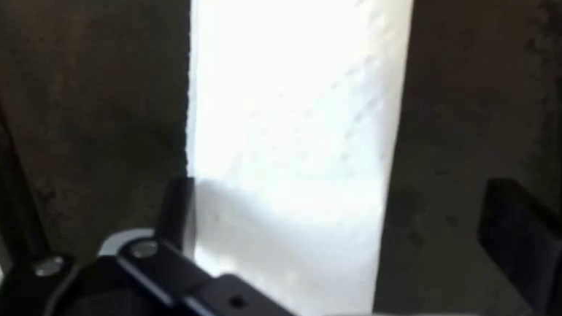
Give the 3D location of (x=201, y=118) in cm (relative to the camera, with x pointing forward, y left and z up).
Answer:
(15.6, 2.4, 1.2)

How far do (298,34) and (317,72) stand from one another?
0.49 inches

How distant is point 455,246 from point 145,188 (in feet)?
0.399

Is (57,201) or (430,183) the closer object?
(57,201)

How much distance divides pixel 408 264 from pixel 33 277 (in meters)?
0.151

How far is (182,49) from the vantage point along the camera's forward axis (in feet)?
0.537

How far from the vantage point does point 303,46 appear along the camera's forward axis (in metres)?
0.154

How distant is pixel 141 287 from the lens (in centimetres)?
10.4

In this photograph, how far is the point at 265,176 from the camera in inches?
6.42

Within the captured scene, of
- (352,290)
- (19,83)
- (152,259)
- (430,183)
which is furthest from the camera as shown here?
(430,183)

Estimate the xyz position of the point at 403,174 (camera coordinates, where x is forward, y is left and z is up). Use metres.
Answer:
(0.199, -0.044, -0.006)

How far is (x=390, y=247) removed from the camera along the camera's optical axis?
0.209 metres

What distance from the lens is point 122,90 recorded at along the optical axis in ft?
0.537

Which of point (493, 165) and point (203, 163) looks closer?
point (203, 163)

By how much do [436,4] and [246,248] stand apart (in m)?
0.100

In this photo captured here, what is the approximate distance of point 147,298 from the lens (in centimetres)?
10.4

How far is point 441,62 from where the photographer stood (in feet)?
0.612

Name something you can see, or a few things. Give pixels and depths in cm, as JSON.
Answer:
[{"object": "towel", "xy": [300, 38], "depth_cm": 15.3}]
